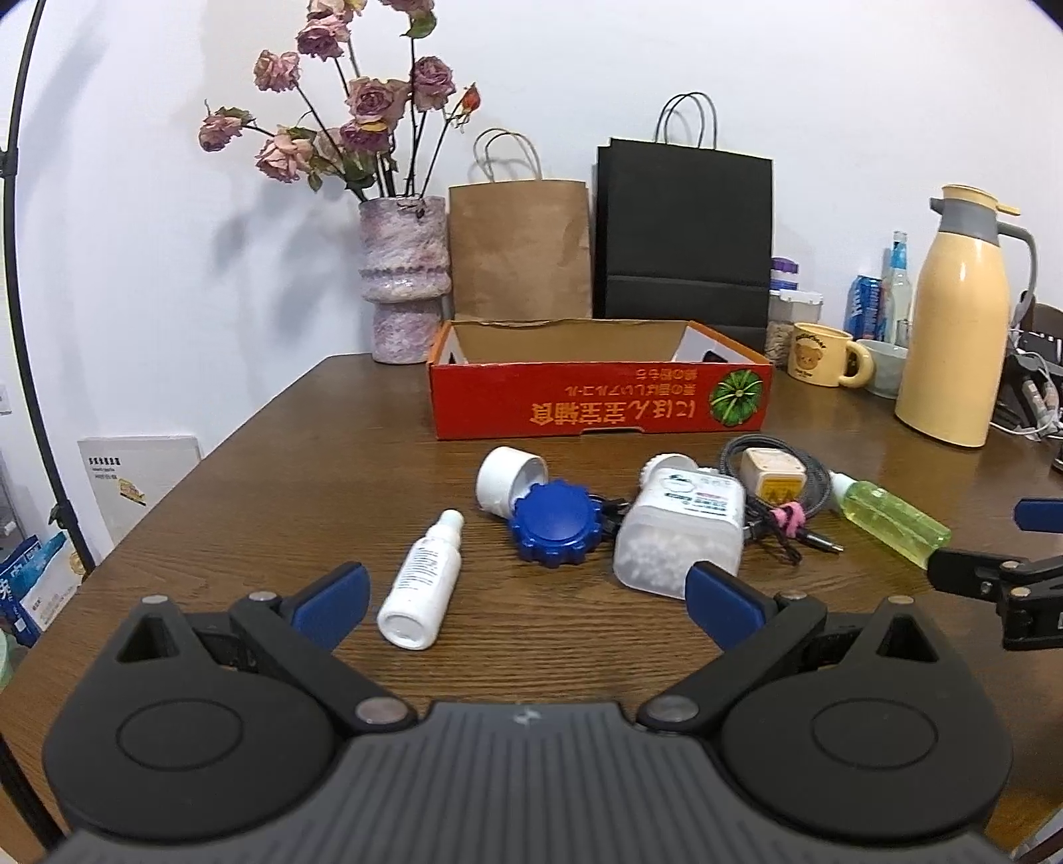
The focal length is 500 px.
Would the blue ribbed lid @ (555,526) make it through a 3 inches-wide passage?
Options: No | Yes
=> Yes
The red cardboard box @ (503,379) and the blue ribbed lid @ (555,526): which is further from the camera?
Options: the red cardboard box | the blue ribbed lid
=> the red cardboard box
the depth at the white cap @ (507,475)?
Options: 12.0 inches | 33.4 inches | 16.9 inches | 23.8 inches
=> 12.0 inches
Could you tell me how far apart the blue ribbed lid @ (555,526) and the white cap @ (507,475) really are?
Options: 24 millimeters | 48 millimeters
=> 48 millimeters
